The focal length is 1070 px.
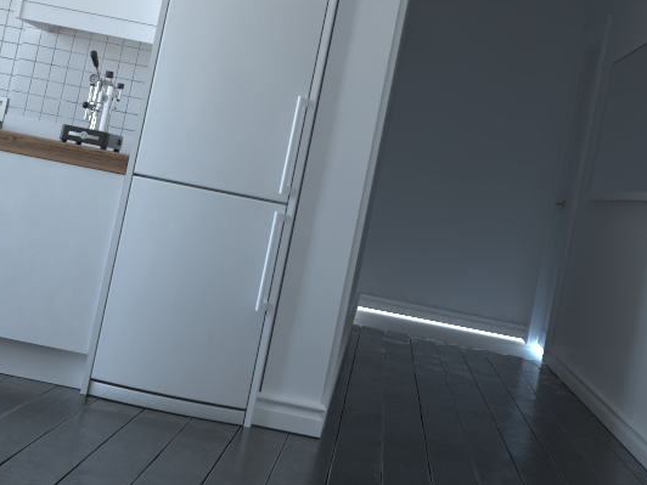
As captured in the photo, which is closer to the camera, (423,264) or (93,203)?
(93,203)

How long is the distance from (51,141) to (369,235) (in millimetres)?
4875

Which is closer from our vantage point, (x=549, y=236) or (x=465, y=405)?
(x=465, y=405)

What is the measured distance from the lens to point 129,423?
3.70 meters

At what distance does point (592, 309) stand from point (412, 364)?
1103mm

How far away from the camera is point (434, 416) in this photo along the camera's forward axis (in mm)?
4821

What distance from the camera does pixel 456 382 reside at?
19.3 feet

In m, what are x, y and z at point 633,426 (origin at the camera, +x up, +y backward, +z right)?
(-0.82, -4.86, 1.40)

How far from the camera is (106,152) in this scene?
3951 millimetres

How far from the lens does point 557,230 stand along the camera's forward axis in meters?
8.34

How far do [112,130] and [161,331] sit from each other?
1.12m

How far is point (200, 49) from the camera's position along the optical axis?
3.90m

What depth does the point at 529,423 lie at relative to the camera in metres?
5.08

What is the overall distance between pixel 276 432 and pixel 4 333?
1053 millimetres

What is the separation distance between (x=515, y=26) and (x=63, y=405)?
234 inches

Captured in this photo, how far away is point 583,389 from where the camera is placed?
605 centimetres

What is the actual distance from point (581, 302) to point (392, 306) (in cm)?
239

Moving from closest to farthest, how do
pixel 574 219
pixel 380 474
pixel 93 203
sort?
1. pixel 380 474
2. pixel 93 203
3. pixel 574 219

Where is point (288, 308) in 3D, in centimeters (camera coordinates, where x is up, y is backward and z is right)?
(-24, -401, -13)

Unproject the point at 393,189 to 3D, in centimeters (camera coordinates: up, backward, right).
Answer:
(44, -876, 57)

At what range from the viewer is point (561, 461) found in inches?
172

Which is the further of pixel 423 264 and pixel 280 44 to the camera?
pixel 423 264

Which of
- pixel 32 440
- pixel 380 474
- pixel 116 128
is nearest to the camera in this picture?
pixel 32 440
